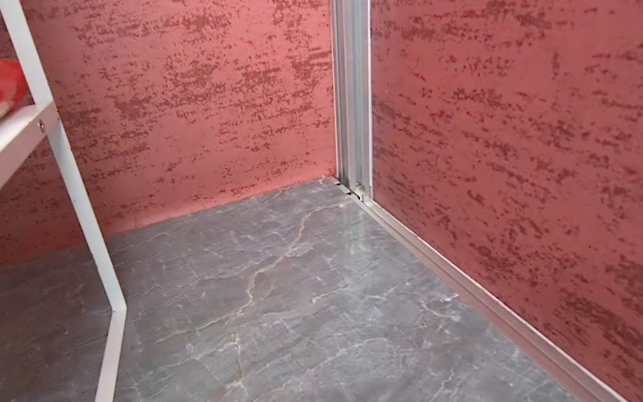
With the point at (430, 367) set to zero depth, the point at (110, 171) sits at 17.4 centimetres.
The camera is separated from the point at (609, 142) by 28.3 centimetres.
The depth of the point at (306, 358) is 28.2 centimetres.
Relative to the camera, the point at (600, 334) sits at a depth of 31.4 centimetres.
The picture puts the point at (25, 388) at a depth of 26.3 centimetres.
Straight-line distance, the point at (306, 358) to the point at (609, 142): 22.0 centimetres.
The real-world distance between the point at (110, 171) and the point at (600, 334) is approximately 45.5 centimetres.
